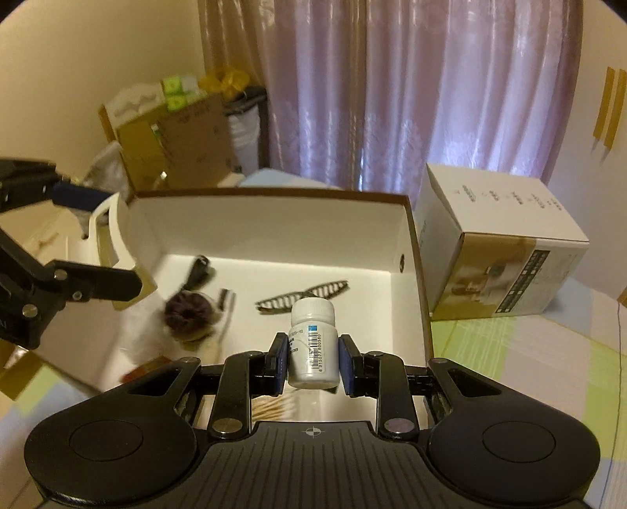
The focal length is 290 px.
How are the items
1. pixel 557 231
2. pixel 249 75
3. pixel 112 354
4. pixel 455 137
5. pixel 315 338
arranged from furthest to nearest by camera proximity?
1. pixel 249 75
2. pixel 455 137
3. pixel 112 354
4. pixel 557 231
5. pixel 315 338

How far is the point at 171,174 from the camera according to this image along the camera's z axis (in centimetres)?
92.7

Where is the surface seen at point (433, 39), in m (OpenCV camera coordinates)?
(0.471, -0.904, 0.801)

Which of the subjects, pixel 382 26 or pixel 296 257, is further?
pixel 382 26

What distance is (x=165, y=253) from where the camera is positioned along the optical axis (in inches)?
15.94

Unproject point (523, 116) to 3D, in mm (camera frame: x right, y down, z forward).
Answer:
(815, -600, 796)

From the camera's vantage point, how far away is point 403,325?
10.30 inches

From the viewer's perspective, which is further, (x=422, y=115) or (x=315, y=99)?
(x=315, y=99)

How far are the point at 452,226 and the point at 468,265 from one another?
0.130 ft

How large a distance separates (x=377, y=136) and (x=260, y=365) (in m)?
1.314

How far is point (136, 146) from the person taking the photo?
86.1 centimetres

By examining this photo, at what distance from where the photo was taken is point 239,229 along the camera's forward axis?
0.347 meters

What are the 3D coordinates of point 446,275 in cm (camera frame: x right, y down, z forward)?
(12.8, 0.5, 26.1)

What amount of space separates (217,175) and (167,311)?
1041 millimetres

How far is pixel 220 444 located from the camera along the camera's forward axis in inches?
1.98

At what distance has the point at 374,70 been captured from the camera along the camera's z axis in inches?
38.84

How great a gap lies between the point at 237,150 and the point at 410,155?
81.0 centimetres

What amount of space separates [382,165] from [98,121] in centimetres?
148.9

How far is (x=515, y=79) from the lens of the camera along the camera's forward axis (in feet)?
2.353

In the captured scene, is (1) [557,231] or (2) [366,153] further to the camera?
(2) [366,153]

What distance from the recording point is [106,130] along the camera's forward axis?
3.027 ft

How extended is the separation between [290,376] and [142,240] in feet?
1.097

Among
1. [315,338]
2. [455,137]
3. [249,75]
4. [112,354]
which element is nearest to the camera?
[315,338]
